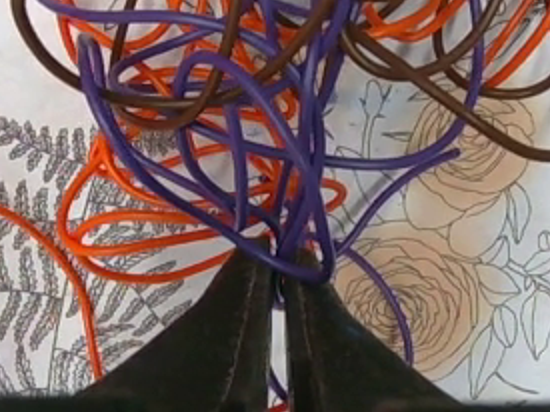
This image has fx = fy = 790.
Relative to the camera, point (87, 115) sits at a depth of 16.3 centimeters.
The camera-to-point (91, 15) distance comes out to 14.2 centimeters.
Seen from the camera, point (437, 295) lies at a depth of 17.7 centimeters.
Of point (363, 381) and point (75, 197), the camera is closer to point (363, 381).
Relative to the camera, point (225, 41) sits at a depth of 13.2 centimeters.
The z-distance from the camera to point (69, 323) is 18.1 centimeters.
